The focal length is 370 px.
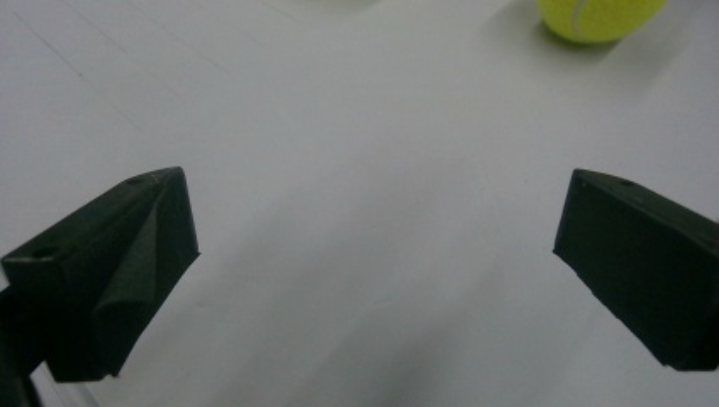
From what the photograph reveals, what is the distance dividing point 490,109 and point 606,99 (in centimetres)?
6.4

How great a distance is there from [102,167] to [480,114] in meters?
0.203

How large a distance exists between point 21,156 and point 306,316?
18.4 cm

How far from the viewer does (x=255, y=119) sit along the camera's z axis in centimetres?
20.4

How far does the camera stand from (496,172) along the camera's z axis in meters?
0.178

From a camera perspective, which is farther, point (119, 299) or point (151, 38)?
point (151, 38)

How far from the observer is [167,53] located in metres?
0.240

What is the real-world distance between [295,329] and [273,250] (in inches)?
1.44

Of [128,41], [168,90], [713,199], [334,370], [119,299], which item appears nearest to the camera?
[119,299]

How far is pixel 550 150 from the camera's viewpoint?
184 mm

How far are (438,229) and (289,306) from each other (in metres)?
0.072

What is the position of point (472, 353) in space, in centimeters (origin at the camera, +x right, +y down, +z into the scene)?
(4.2, 5.6, 13.5)

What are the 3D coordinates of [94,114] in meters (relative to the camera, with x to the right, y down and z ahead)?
(-0.154, -0.052, 0.212)

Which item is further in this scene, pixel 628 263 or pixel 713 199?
pixel 713 199

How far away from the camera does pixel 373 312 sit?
14.4 cm

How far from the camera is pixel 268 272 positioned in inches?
6.14

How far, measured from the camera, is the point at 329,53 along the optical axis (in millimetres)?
232

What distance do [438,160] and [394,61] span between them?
79 millimetres

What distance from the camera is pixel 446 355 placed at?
0.135 meters

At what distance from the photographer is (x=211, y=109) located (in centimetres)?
21.0

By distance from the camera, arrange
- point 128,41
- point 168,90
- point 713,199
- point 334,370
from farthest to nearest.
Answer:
point 128,41
point 168,90
point 713,199
point 334,370

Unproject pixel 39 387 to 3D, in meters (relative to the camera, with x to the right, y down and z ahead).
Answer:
(-0.116, 0.067, 0.133)

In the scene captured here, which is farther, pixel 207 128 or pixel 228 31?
pixel 228 31
